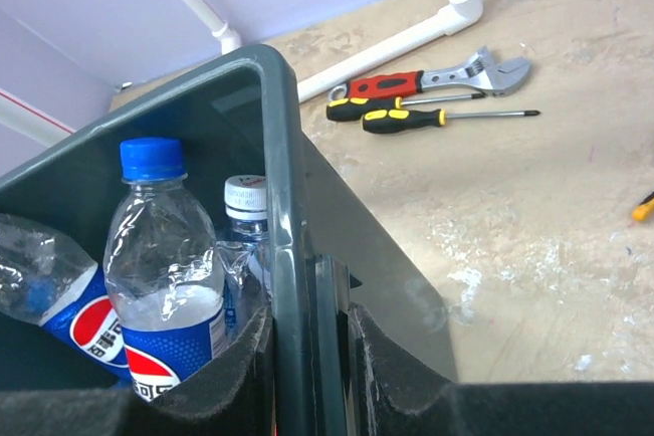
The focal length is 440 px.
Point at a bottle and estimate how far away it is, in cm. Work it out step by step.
Pixel: (31, 272)
Opposite edges: (12, 317), (58, 231)
Span in pixels = sqrt((58 - 12)^2 + (317 - 231)^2) = 98 px
Physical span: about 6.4 cm
Distance from the camera = focal length * physical span / span in pixels = 440 * 6.4 / 98 = 28.7 cm
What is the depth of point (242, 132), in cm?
21.0
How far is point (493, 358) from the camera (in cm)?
39.5
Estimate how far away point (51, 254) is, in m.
0.28
